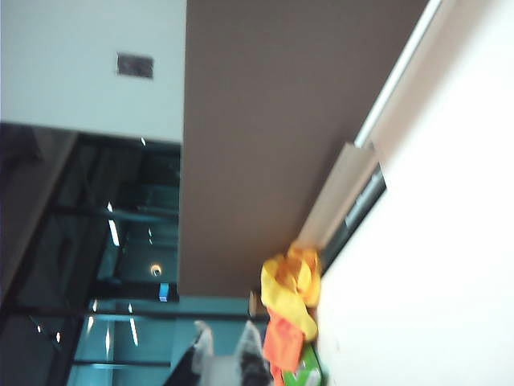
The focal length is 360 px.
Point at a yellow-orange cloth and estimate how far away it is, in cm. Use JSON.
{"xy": [291, 277], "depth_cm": 93.7}
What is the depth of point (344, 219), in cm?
76.7
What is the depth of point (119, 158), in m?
5.39
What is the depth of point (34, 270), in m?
3.79
